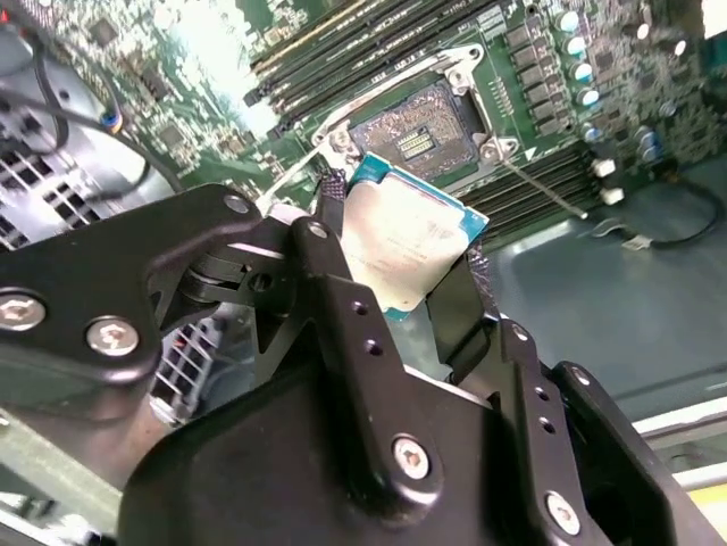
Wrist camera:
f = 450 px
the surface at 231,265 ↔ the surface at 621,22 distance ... 9.2 inches
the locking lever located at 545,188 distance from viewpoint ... 10.6 inches
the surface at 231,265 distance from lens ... 3.9 inches
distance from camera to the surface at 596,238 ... 10.5 inches
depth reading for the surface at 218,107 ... 9.8 inches
